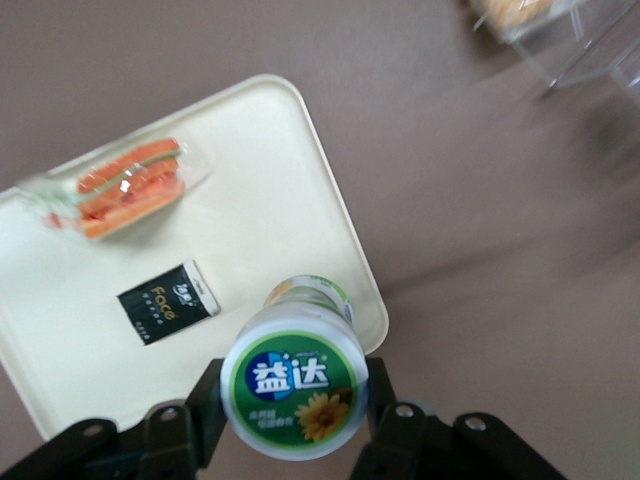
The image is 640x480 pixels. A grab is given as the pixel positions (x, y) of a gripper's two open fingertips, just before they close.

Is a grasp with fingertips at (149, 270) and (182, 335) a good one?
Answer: Yes

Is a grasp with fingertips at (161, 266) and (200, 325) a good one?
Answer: Yes

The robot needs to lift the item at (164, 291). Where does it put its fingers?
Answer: [[154, 264], [191, 334]]

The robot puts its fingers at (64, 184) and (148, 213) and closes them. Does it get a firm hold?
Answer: No

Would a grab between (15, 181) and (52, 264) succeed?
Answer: No

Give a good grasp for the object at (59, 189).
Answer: [[60, 164], [92, 243]]

